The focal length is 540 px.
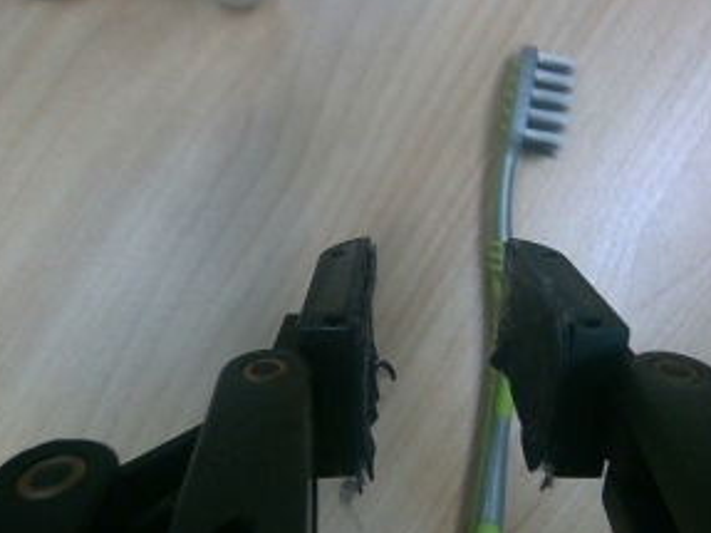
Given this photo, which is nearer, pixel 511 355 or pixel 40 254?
pixel 511 355

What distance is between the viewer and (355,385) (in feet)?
0.261

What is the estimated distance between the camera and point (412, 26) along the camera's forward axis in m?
0.158

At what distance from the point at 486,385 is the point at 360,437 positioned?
0.087 metres

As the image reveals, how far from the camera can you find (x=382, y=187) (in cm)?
16.1

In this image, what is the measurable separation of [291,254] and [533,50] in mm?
91

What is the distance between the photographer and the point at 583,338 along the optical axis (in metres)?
0.073

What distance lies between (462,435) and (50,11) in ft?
0.593

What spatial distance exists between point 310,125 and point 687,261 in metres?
0.119

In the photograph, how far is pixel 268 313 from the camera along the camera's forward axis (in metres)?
0.165

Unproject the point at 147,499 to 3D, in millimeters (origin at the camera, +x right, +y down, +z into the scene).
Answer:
(-25, 28, 66)

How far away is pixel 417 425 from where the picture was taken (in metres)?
0.162

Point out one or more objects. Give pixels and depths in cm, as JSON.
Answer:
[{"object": "toothbrush", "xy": [506, 197], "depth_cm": 15.2}]

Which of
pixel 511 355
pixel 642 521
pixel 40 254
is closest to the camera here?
pixel 642 521

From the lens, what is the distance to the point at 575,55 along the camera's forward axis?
6.06 inches

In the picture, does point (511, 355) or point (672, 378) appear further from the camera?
point (511, 355)

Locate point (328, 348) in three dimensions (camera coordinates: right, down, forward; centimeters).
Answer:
(-0.4, 1.2, 7.9)

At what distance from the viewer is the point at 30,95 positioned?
0.560ft
